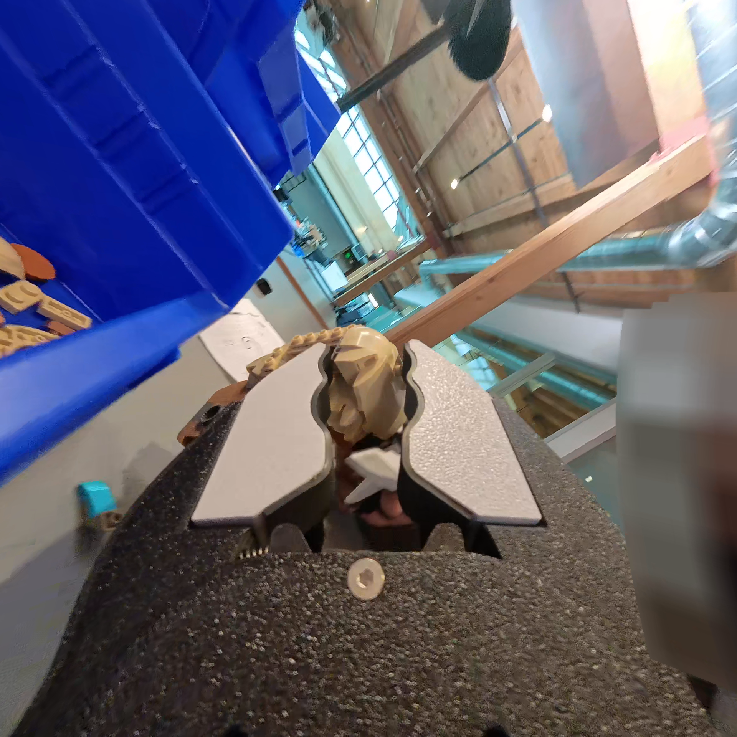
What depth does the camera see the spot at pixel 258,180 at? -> Roughly 5.6in.
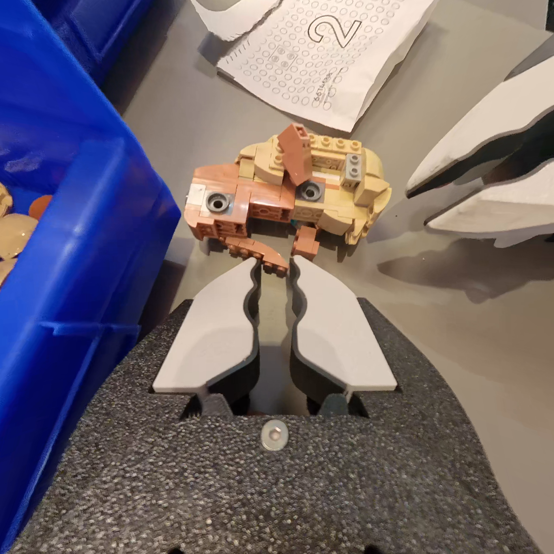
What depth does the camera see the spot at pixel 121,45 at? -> Roughly 6.8in.
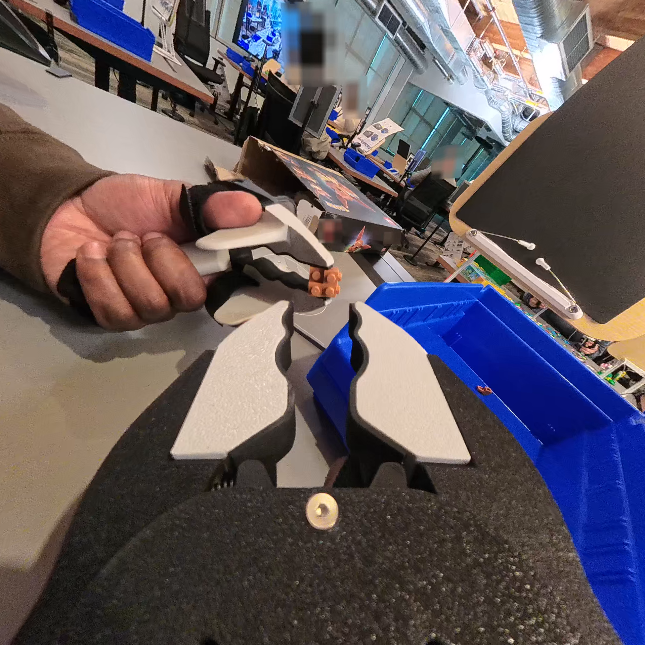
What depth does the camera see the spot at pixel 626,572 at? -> Roughly 5.9in.
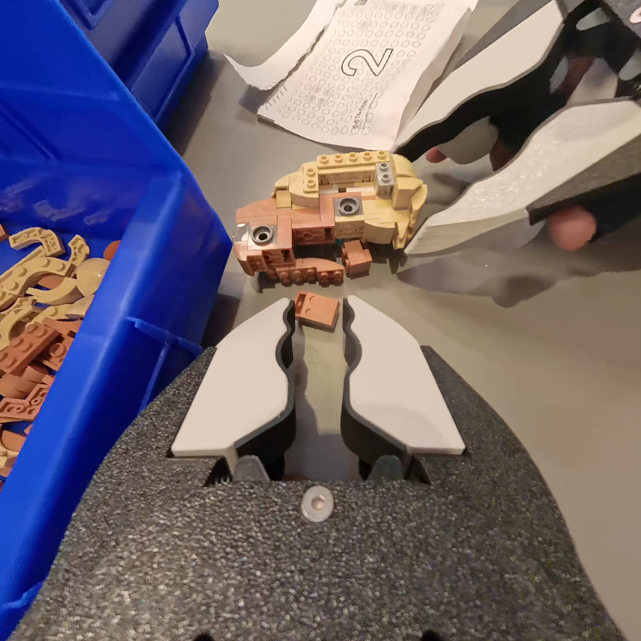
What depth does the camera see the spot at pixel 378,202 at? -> Roughly 6.0in.
